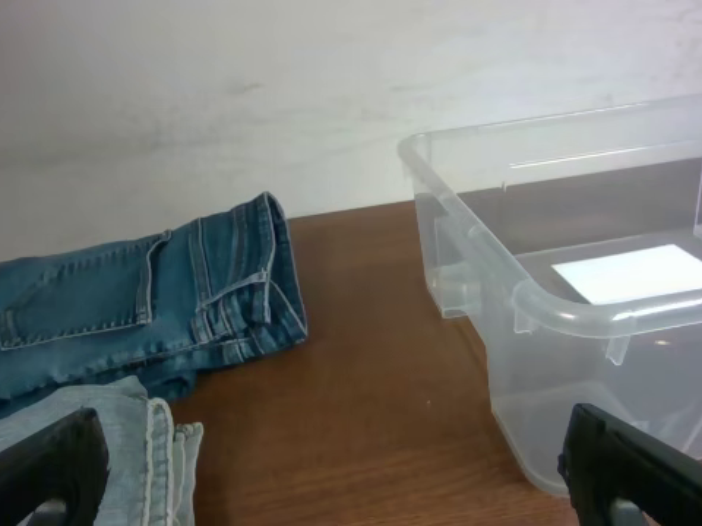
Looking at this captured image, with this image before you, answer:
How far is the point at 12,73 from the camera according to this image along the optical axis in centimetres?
52.8

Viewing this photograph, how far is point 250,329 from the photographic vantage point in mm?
378

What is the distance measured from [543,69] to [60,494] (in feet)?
2.19

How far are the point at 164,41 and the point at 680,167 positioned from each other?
55.5cm

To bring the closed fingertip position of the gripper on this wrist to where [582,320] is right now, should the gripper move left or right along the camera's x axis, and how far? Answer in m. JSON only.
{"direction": "right", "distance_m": 0.089}

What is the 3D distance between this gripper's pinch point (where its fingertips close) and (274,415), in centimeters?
25.6

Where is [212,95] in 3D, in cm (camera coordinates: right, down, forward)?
(-16.8, -20.3, 57.1)

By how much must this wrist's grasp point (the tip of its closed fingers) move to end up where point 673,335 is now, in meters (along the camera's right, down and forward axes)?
(0.134, -0.005, 0.099)

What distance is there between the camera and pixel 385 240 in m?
0.55

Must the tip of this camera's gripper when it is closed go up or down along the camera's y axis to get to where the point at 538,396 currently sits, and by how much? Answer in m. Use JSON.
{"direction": "down", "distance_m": 0.029}

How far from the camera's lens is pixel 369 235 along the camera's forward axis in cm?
56.7

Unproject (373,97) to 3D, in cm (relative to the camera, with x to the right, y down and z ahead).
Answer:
(2.8, -20.8, 59.6)

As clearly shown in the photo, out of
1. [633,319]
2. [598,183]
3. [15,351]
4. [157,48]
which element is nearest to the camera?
[633,319]

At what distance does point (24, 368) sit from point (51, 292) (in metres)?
0.13

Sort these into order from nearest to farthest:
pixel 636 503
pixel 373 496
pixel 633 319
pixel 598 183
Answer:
pixel 636 503 < pixel 633 319 < pixel 373 496 < pixel 598 183

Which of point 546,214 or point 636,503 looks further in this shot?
point 546,214

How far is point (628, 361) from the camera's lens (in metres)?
0.20

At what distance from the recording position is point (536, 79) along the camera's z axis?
61.2cm

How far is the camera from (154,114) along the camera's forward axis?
571mm

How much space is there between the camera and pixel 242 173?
619 millimetres

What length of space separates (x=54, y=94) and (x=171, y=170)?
15.3 centimetres

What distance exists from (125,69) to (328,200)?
29.2 cm

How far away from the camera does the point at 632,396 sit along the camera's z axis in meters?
0.21

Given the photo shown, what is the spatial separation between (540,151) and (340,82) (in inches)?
10.74

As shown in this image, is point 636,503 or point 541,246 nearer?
point 636,503

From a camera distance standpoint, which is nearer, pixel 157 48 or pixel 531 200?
pixel 531 200

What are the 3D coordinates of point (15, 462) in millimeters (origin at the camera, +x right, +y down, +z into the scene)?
(-50, 30, 69)
